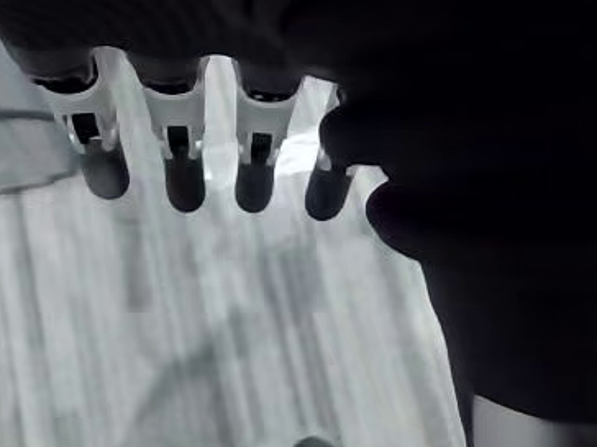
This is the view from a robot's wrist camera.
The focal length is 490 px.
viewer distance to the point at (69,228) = 594 mm
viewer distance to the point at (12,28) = 78 mm
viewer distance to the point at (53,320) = 560 mm
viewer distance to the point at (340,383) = 606 mm
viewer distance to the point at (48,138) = 555 mm
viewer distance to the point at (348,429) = 592 mm
